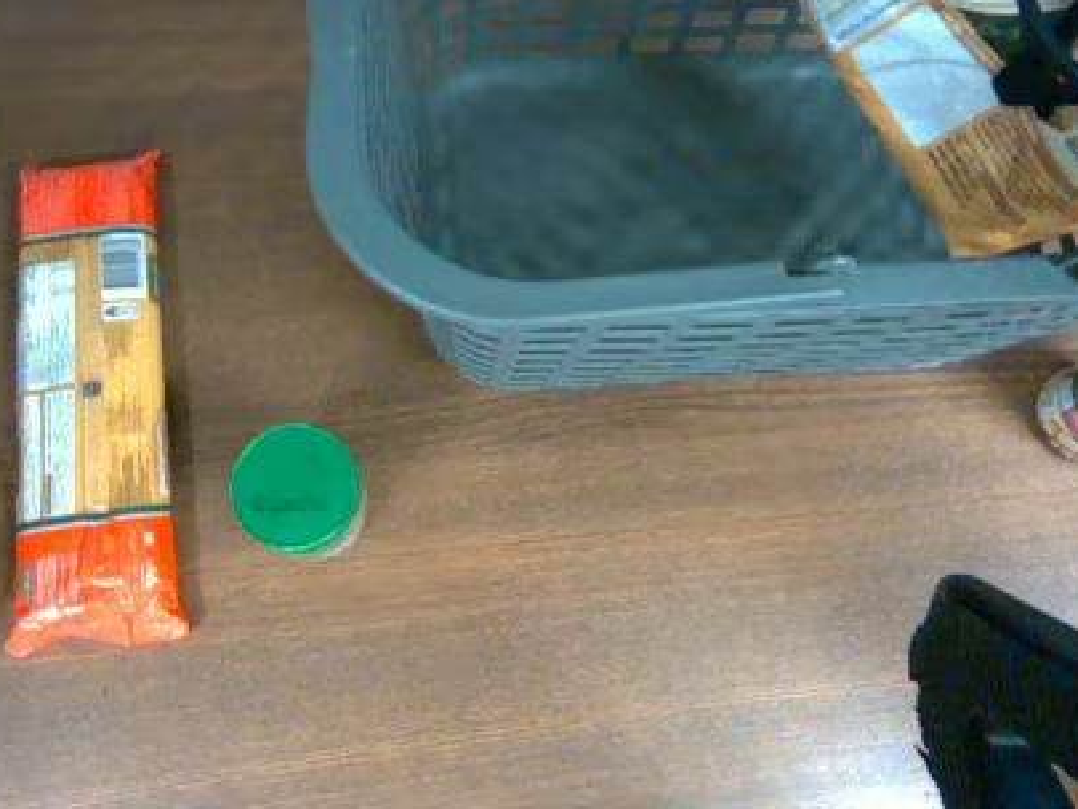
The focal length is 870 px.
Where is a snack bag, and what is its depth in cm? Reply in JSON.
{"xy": [94, 525], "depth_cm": 48.7}
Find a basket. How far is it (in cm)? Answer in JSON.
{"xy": [610, 184], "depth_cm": 57.1}
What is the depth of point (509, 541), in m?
0.524
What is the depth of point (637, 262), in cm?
55.3
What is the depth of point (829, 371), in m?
0.543
